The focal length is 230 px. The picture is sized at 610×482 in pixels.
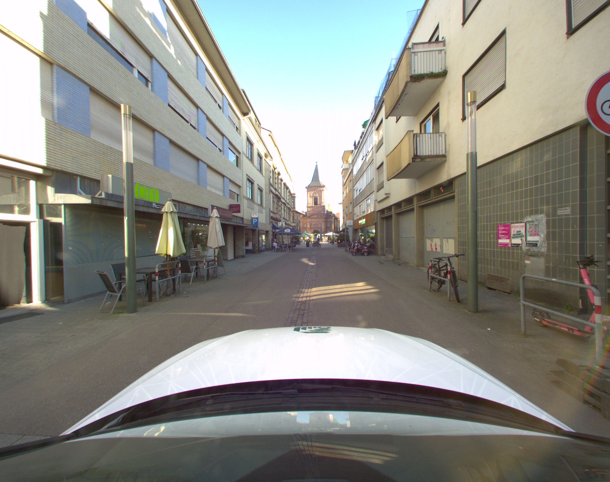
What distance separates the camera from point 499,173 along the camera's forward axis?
630 centimetres

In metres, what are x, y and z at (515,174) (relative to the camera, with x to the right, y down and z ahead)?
(5.23, -1.63, 5.79)

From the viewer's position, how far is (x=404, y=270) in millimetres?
10700

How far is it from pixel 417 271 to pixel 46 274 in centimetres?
1206

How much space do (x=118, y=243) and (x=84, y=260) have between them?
4.12ft

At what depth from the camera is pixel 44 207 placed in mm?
5640

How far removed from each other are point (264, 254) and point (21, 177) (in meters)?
18.3

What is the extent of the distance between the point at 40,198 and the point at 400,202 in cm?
1489

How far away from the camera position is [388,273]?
9896mm

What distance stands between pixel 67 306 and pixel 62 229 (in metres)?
1.92

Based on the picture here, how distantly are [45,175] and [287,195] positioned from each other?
44562 mm

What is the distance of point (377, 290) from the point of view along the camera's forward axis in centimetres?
676

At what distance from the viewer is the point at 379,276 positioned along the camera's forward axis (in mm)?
9096

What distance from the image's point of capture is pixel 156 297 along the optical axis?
6116 millimetres

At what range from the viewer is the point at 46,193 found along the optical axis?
18.4 ft

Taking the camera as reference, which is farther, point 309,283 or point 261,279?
point 261,279

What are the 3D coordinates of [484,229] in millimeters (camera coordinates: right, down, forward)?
(5302, -312, 6916)

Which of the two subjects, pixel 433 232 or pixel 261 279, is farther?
pixel 433 232

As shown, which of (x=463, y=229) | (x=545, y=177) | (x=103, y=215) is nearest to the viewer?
(x=545, y=177)

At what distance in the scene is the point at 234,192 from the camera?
18943mm

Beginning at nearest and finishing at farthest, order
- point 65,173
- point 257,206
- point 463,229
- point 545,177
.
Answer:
point 545,177, point 65,173, point 463,229, point 257,206

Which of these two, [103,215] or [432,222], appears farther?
[432,222]

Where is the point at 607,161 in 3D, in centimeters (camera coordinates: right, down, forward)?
(551, -143, 422)
